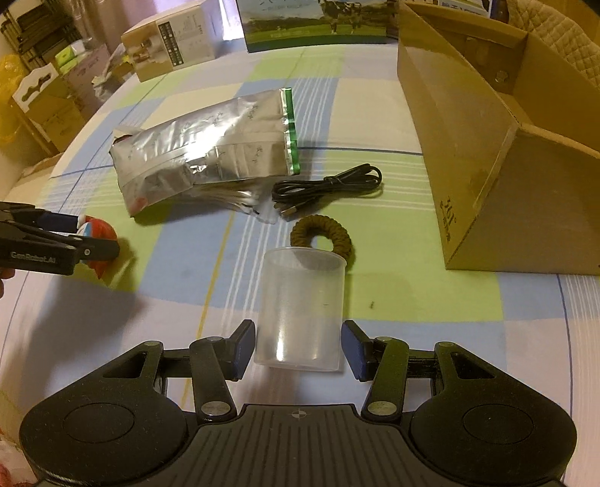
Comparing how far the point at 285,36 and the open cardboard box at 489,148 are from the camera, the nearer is the open cardboard box at 489,148.
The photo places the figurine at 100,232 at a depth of 20.4 cm.
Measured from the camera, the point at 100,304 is 20.9 cm away.
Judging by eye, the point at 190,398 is 15.8 cm from the camera.
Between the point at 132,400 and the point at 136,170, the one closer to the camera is the point at 132,400.
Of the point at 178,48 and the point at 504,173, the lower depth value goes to the point at 504,173.
